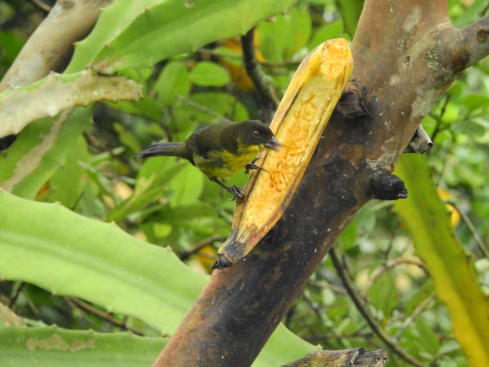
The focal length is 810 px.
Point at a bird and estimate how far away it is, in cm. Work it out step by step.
Pixel: (221, 149)
Edges: (136, 156), (280, 144)
Size in pixels = sqrt((280 - 136)^2 + (156 - 144)^2) = 144 px
Real size: about 14.9 cm
Depth = focal length * real size / size in pixels = 810 * 14.9 / 144 = 83.8 cm
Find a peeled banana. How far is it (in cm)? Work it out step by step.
Pixel: (294, 142)
Edges: (225, 267), (341, 38)
Size in pixels = sqrt((341 - 225)^2 + (267 - 38)^2) = 257 px
Real size: about 19.2 cm
Depth = focal length * real size / size in pixels = 810 * 19.2 / 257 = 60.5 cm
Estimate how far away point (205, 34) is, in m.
0.763
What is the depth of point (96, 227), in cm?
71.7
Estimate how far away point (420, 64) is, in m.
0.605
